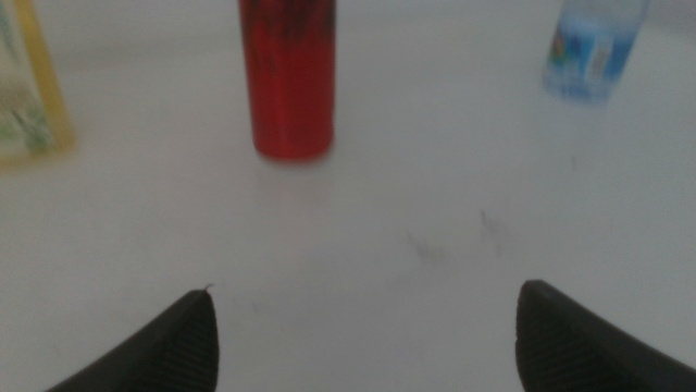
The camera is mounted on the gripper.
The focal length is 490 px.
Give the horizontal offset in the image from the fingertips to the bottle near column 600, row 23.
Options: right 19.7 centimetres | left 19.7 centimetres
right 19.7 centimetres
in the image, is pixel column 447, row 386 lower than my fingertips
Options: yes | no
yes
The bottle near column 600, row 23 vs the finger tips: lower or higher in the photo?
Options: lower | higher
higher
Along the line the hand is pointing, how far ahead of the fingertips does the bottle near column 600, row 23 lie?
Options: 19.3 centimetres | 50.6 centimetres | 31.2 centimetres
31.2 centimetres
